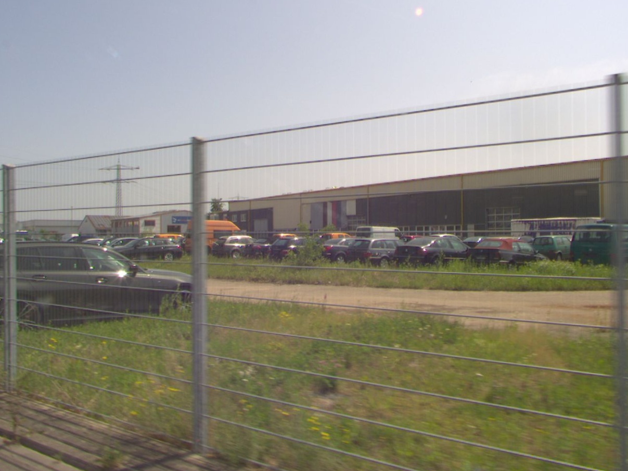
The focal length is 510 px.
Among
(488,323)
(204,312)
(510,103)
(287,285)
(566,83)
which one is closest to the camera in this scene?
(566,83)

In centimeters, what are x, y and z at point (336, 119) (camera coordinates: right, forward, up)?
(13, 289, 63)

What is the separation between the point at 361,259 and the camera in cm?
2158

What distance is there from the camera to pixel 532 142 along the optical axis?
236cm

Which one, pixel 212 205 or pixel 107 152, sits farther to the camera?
pixel 107 152

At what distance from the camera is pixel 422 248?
20.1 meters

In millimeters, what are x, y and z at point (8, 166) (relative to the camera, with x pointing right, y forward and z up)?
(-2907, 4775, 629)

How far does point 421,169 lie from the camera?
2.61 m

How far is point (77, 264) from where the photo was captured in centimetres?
428

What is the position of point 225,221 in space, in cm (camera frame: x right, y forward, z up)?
(-59, 334, 9)

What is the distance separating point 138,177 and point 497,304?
11287 mm

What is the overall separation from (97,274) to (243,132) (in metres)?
1.72

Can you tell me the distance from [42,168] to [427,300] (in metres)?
11.3

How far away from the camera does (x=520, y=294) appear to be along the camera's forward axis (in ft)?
49.2

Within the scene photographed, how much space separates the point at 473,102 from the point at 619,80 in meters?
0.60

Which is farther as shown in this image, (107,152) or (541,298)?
(541,298)

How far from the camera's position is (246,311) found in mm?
9707

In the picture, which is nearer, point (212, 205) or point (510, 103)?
point (510, 103)

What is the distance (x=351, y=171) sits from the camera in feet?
9.12

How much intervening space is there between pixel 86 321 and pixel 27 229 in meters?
3.97

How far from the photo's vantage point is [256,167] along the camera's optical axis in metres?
3.21

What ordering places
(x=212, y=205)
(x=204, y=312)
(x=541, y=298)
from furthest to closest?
(x=541, y=298), (x=204, y=312), (x=212, y=205)

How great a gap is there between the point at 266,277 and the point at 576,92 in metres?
17.4
